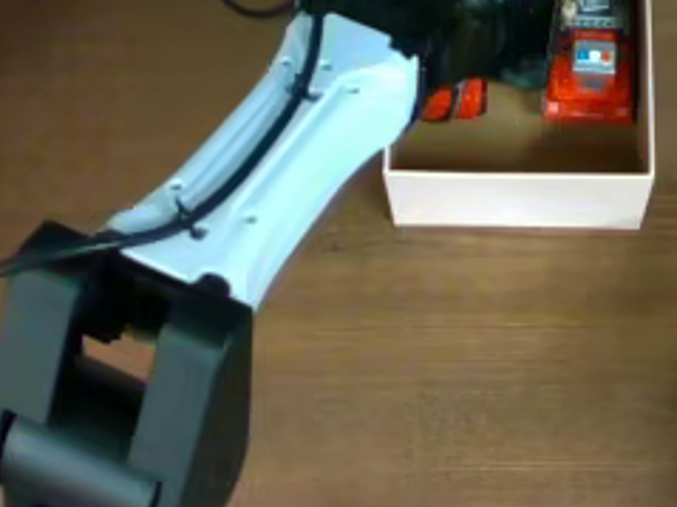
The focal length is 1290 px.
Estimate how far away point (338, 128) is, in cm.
57.3
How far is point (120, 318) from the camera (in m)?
0.53
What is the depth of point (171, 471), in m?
0.49
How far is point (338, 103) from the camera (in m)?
0.58
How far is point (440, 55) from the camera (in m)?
0.64
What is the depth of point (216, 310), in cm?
48.2
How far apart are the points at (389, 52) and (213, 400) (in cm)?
19.5
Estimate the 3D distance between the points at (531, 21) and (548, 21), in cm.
1.1
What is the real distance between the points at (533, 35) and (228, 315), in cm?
36.9
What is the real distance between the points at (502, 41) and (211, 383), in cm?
36.1
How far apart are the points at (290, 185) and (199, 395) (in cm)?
10.3
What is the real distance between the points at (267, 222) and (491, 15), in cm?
26.9
